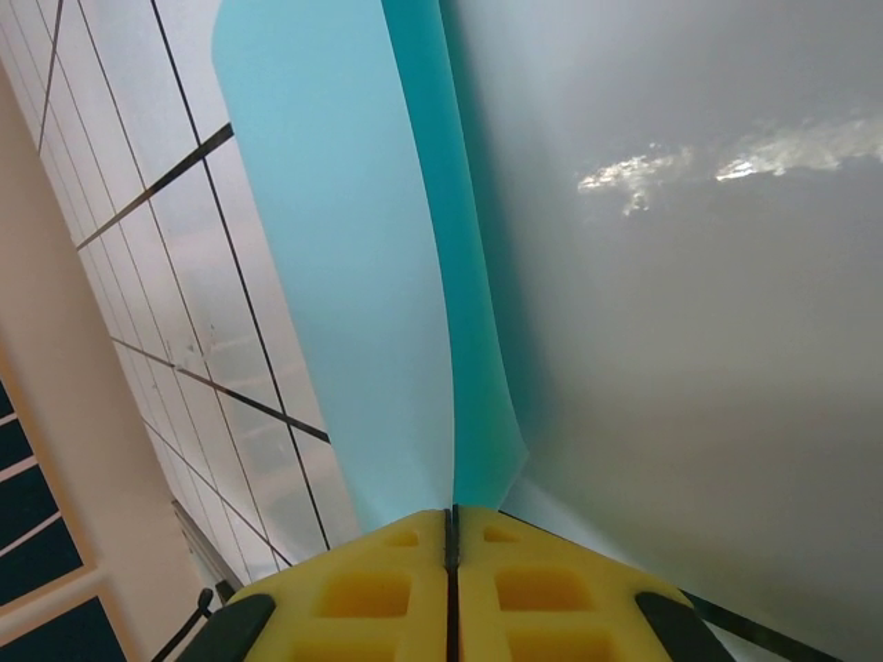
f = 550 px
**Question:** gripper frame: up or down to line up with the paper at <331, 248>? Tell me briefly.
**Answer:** Shift up.

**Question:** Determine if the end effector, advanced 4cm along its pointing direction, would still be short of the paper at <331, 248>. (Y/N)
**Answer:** Y

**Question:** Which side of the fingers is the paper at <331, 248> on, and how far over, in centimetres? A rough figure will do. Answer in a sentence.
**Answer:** The lateral offset of the paper at <331, 248> from the gripper fingertips is 3cm left.

